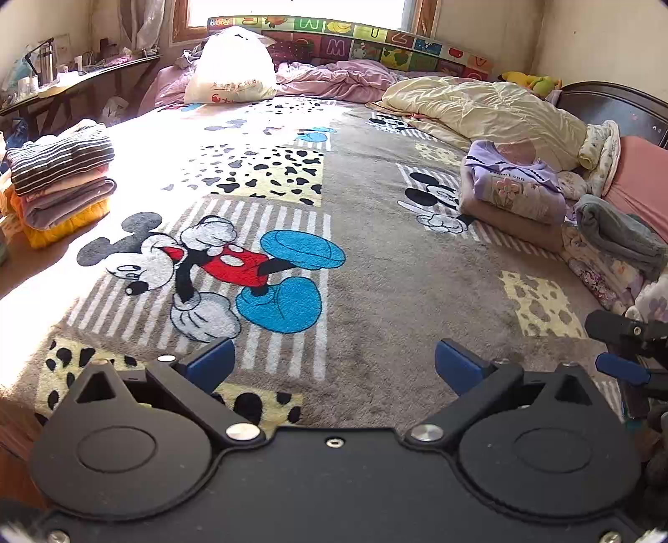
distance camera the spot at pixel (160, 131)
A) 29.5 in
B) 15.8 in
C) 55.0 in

A)

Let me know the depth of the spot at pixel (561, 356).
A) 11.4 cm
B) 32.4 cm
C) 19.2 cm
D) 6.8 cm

B)

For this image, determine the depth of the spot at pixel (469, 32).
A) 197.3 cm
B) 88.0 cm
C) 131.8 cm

C)

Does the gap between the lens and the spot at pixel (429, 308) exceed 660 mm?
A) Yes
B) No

B)

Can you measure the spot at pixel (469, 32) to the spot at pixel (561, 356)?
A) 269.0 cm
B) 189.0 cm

B)

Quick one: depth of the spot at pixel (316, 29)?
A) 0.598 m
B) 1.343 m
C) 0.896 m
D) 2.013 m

B)

